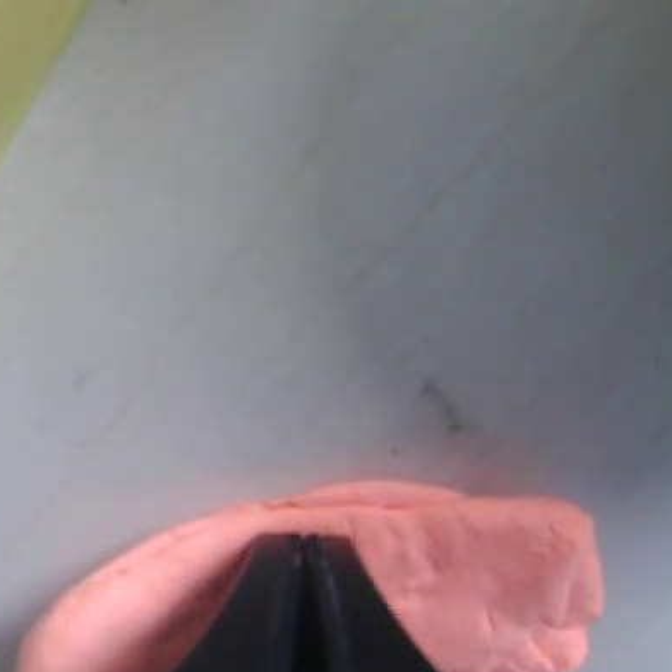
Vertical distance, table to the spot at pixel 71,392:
0 millimetres
